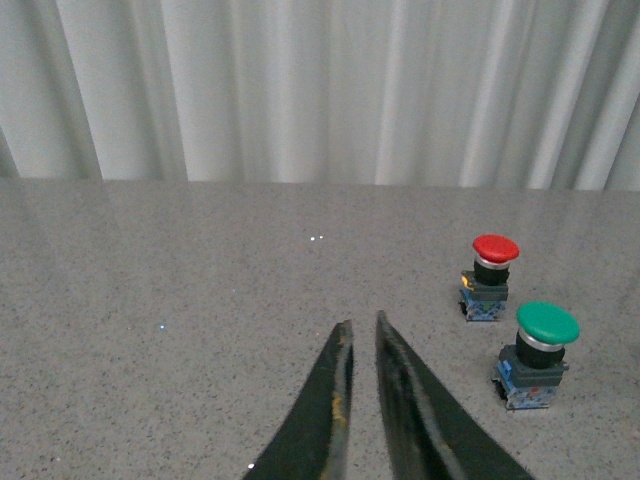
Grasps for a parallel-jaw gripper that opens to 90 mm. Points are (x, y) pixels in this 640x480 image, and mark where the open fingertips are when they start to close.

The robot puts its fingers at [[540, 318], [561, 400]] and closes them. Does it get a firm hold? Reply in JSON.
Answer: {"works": true}

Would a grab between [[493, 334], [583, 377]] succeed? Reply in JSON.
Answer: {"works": true}

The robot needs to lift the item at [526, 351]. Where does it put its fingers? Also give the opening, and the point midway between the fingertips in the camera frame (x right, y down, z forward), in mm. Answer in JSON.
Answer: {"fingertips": [[492, 334], [585, 371]], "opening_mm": 60, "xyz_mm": [151, 74, 275]}

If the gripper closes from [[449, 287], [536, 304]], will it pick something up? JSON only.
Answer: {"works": false, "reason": "misses"}

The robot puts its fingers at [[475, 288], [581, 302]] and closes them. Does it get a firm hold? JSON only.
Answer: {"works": false, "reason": "slips"}

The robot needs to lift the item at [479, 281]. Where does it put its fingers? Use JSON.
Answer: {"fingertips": [[450, 268], [530, 280]]}

